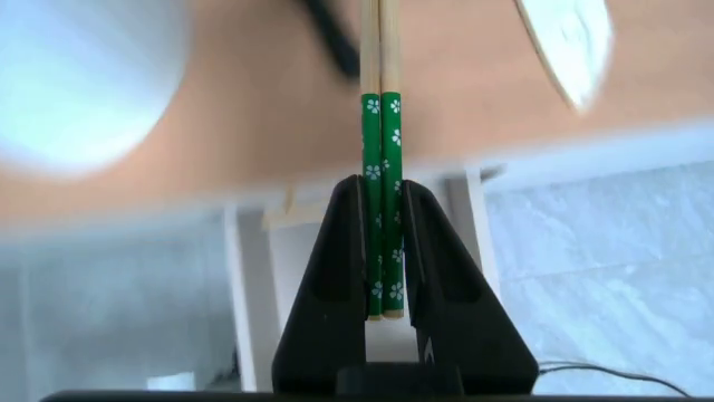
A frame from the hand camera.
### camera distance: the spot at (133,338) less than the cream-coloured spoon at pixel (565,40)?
no

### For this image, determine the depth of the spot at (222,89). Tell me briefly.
Estimated at 25 centimeters.

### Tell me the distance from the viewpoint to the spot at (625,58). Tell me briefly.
About 24 centimeters from the camera.

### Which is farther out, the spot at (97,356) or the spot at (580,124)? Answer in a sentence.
The spot at (97,356) sits farther back.

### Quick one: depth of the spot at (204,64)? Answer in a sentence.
The camera is 26 centimeters from the spot at (204,64).

